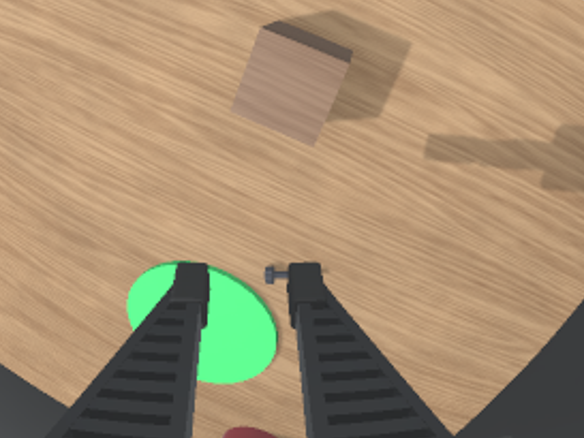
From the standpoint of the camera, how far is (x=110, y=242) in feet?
0.877

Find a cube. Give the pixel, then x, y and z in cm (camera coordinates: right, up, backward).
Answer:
[292, 82], at (0.0, 5.0, -17.0)

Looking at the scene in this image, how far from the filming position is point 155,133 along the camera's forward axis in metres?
0.229

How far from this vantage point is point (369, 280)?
0.248m

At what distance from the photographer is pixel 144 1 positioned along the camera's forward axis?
19.8cm

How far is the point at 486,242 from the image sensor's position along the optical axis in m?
0.227

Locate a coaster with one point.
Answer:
(232,323)

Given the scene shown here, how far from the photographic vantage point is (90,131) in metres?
0.235

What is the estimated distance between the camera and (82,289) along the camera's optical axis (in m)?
0.291

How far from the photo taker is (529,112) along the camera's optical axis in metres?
0.194
